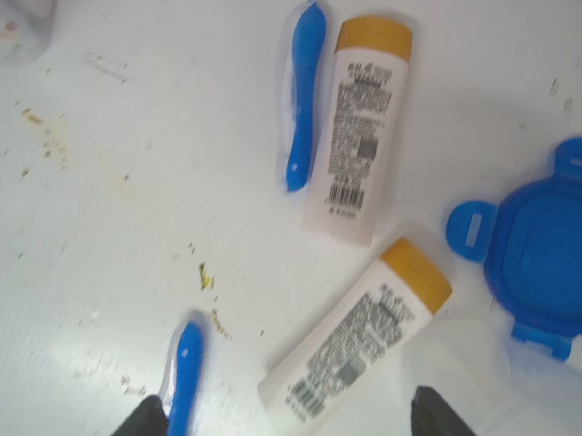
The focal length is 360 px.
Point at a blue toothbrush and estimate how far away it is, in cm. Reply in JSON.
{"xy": [177, 397], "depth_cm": 21.2}
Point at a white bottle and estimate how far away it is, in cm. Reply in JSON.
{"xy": [390, 304], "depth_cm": 19.1}
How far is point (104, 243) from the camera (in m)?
0.22
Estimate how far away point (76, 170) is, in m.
0.23
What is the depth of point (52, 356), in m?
0.22
